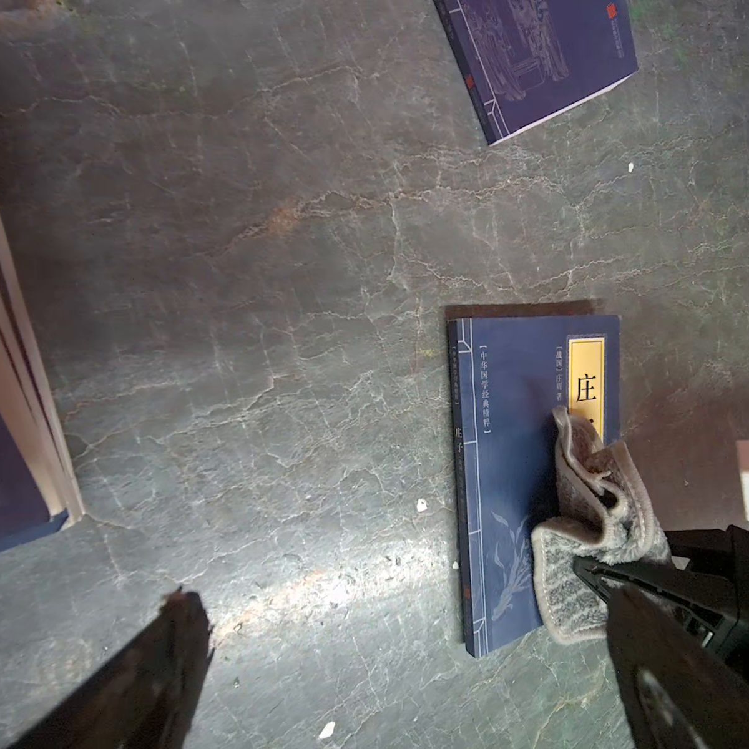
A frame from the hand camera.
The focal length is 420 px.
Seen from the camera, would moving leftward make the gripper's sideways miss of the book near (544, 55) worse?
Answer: Yes
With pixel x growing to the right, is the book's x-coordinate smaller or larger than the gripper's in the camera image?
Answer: Larger
